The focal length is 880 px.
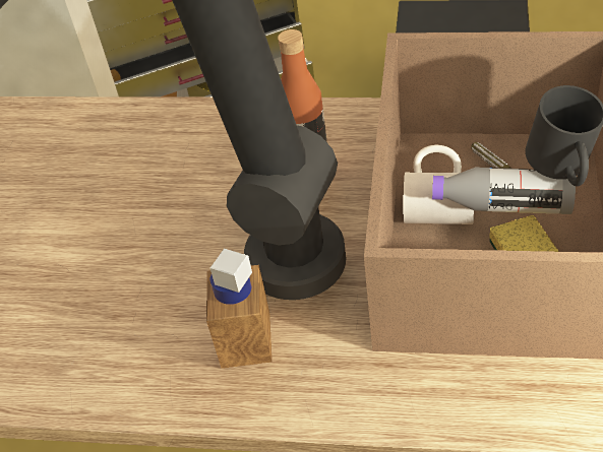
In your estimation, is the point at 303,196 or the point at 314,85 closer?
the point at 303,196

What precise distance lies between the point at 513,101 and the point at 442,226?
0.22 metres

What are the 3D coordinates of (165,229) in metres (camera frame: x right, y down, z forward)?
(-0.186, 0.004, 1.217)

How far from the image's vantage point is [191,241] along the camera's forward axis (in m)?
1.20

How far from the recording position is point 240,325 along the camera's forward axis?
98.9 cm

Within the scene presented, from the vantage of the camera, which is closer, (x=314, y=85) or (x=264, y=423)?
(x=264, y=423)

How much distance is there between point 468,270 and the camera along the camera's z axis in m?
0.91

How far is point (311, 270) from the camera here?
3.575ft

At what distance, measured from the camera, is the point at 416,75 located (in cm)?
121.4

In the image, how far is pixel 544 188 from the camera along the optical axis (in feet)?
3.42

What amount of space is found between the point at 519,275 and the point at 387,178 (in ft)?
0.73

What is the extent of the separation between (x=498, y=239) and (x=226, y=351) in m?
0.37

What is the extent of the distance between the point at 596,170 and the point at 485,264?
1.266 feet

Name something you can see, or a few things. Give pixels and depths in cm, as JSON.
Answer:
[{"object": "mug", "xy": [422, 194], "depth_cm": 111.9}, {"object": "bottle", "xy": [506, 191], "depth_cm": 105.0}, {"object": "block", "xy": [241, 325], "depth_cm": 98.9}]

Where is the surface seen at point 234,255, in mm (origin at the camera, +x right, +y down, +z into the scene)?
(-73, 32, 969)

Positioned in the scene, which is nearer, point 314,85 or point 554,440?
point 554,440

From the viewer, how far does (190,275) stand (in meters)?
1.15

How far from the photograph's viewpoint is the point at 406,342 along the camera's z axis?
1.02 meters
